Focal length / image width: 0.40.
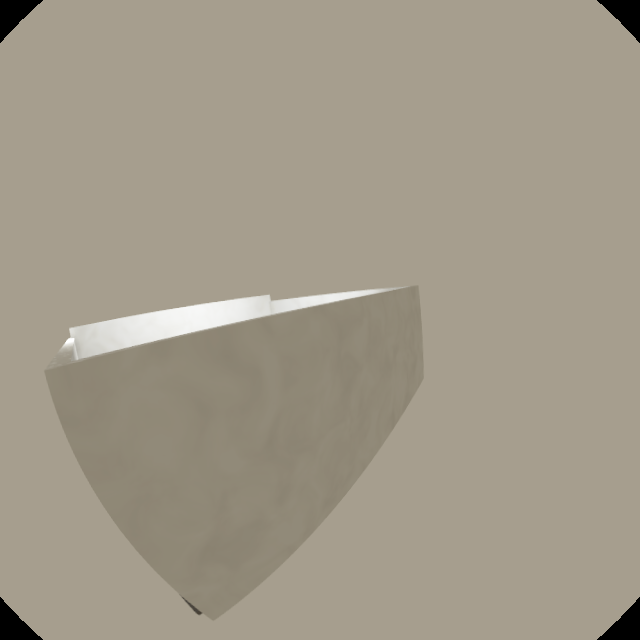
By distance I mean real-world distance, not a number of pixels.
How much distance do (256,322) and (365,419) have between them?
1.454 metres

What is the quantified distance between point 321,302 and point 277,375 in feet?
12.184

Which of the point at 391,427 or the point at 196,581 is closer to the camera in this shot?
the point at 196,581

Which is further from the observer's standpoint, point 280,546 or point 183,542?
point 280,546

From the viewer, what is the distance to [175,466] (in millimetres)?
758

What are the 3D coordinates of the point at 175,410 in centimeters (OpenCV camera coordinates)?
(-53.6, 33.6, 80.1)

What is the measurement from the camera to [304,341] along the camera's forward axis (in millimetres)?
1454

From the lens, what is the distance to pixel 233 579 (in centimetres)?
81.7

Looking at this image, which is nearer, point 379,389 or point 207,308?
point 379,389

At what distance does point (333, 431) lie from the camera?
1.674 m

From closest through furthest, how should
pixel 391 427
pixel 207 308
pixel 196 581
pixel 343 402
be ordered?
pixel 196 581, pixel 343 402, pixel 391 427, pixel 207 308

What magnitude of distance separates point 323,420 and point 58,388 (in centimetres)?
145.6

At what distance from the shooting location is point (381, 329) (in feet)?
8.010

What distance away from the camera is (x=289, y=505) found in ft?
4.110

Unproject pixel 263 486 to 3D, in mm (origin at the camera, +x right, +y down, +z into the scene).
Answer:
(-295, 868, 1112)

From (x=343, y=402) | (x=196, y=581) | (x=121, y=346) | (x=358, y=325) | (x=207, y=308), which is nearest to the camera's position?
(x=196, y=581)

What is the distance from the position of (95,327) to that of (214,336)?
10.853 feet

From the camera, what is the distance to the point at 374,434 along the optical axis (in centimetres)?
227.5

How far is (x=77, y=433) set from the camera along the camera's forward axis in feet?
1.578

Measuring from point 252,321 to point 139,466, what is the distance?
2.600ft

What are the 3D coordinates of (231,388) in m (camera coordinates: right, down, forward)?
(-0.381, 0.295, 1.026)

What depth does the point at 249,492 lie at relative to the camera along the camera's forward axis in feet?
3.389

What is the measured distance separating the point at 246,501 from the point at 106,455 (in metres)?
0.731
